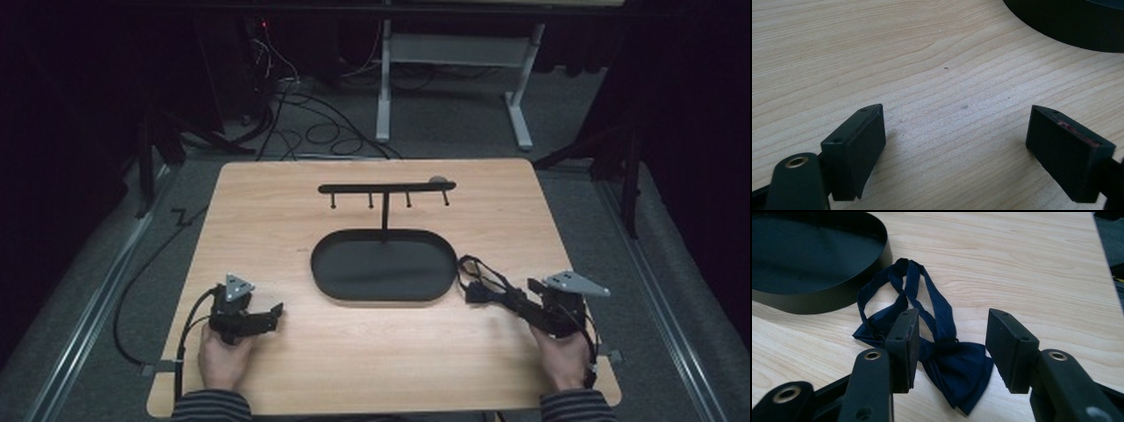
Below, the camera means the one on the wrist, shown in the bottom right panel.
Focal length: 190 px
Camera distance of point (883, 326), in cm? Just the number.
16.6
Estimate, in the real 3D scene, the distance from point (883, 326) to the black oval tray near (818, 298). Measure in cm. Just the number.
6.6
Compute the depth of point (1054, 259) in camera coordinates. Measure in cm. Just the number.
24.0
